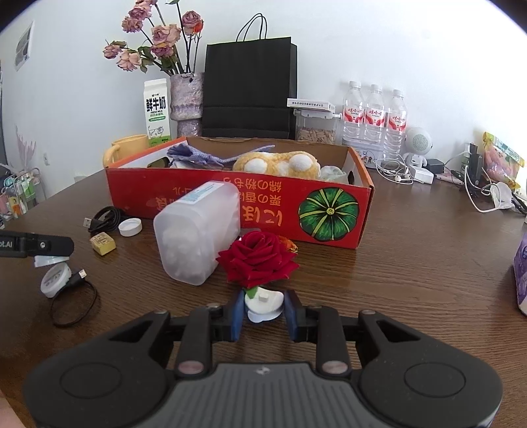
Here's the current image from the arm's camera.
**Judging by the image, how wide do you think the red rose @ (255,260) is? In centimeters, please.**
5 centimetres

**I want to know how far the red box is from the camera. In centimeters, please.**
23 centimetres

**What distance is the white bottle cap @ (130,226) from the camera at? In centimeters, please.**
26 centimetres

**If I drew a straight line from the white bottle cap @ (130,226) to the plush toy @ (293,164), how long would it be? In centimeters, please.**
20 centimetres

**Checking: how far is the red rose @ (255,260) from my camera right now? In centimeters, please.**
18 centimetres

